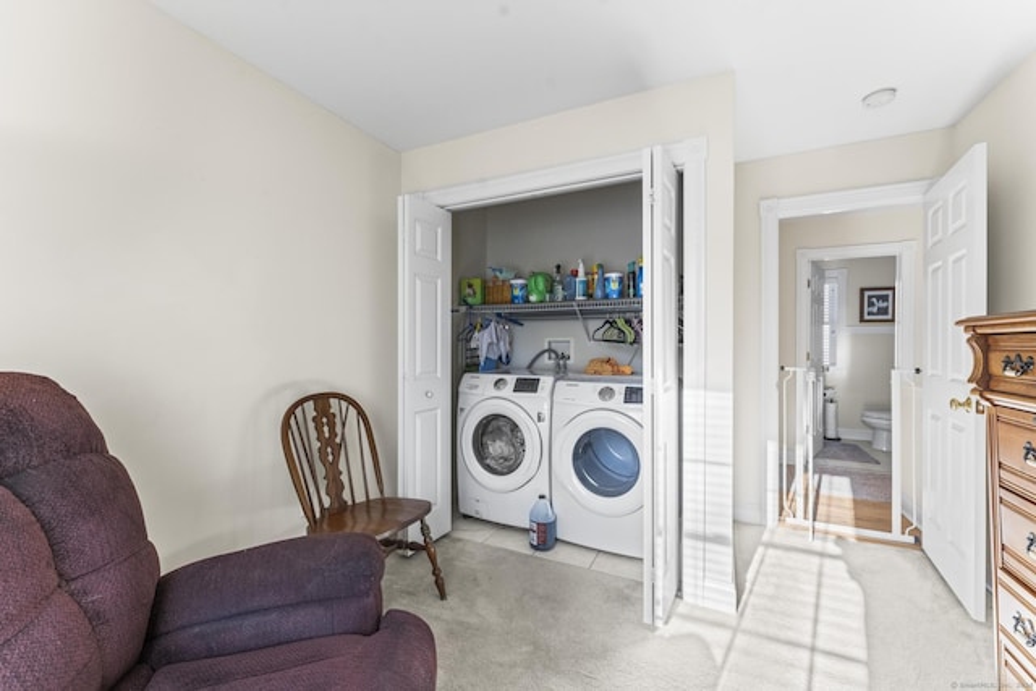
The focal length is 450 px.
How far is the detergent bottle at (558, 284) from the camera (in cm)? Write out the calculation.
Endpoints: (558, 263), (558, 301)
Real span ≈ 25.7 cm
Apparent span = 301 − 263 = 38 px
Distance from the camera = focal length × real span / apparent span = 450 × 25.7 / 38 = 304.3 cm
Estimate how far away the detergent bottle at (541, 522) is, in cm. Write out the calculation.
Endpoints: (542, 494), (543, 551)
Real span ≈ 32.1 cm
Apparent span = √((543 − 542)² + (551 − 494)²) = 57 px
Distance from the camera = focal length × real span / apparent span = 450 × 32.1 / 57 = 253.4 cm
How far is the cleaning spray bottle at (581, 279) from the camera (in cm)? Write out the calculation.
Endpoints: (581, 259), (581, 299)
Real span ≈ 26.4 cm
Apparent span = 299 − 259 = 40 px
Distance from the camera = focal length × real span / apparent span = 450 × 26.4 / 40 = 297.0 cm
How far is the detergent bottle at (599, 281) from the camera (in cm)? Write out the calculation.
Endpoints: (600, 263), (598, 299)
Real span ≈ 22.5 cm
Apparent span = √((600 − 598)² + (299 − 263)²) = 36 px
Distance from the camera = focal length × real span / apparent span = 450 × 22.5 / 36 = 281.2 cm
